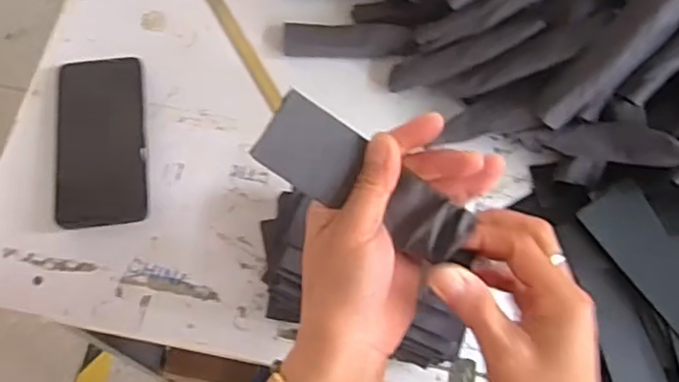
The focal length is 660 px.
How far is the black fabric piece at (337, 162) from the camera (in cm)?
37.6
